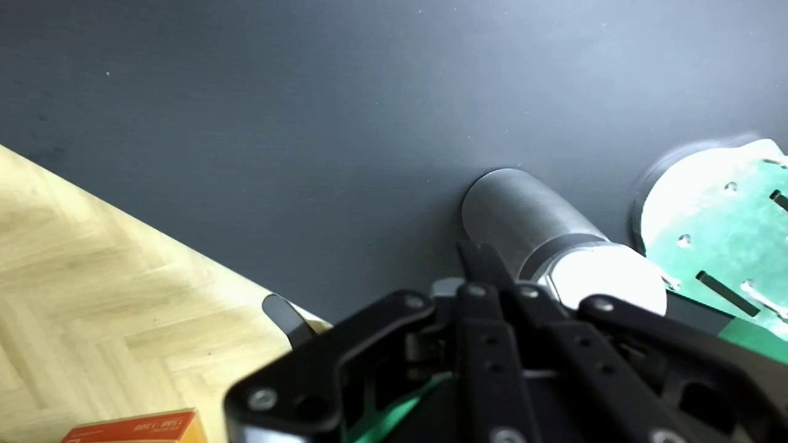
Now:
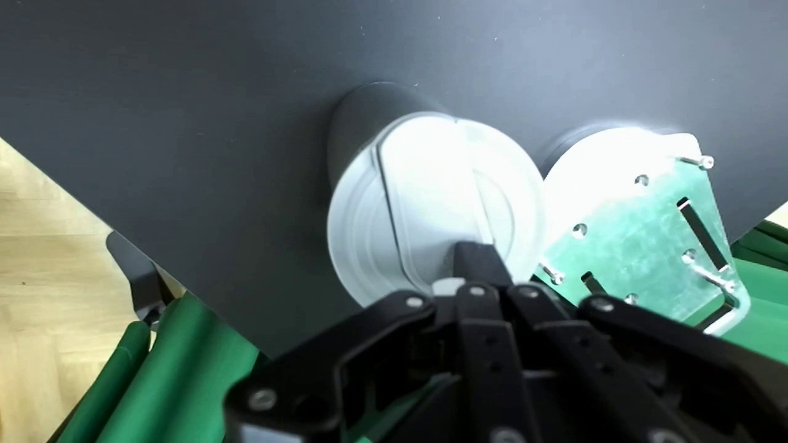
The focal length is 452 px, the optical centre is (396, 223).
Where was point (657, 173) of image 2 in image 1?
[744, 177]
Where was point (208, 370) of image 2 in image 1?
hidden
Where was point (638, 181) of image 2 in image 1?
[727, 187]
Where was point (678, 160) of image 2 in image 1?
[761, 162]
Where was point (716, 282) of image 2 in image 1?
out of view
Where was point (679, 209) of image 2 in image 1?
[774, 200]
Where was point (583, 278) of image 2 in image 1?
[698, 277]
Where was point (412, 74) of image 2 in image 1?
[514, 157]
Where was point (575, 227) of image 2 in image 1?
[680, 238]
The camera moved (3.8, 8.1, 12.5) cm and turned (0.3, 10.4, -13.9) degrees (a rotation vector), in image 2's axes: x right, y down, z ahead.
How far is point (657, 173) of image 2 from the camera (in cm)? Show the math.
Same point in image 1: (744, 177)
Lens distortion: small
Without the rotation = (744, 177) rotated by (-0.3, -10.4, 13.9) degrees = (629, 251)
Disparity in y = 251 - 173 = 78 px
Pixels from centre = 251 - 223 = 28 px
Depth = (focal length * move down - pixels from centre * move ahead) / disparity = (452 * 8.1 - 28 * 12.5) / 78 = (3661.2 - 350) / 78 = 3311.2 / 78 = 42.5 cm
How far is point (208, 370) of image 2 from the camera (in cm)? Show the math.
Same point in image 1: hidden, so can't triangulate
Depth: about 63.9 cm
